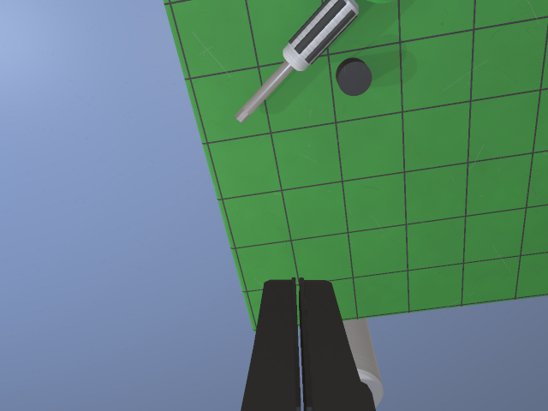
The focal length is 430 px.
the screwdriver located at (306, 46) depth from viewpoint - 12.1 inches
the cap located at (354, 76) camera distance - 12.7 inches
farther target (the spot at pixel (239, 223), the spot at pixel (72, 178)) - the spot at pixel (72, 178)
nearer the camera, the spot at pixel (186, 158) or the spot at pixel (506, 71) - the spot at pixel (506, 71)
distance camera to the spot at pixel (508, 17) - 12.4 inches
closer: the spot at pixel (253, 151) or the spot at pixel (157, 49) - the spot at pixel (253, 151)
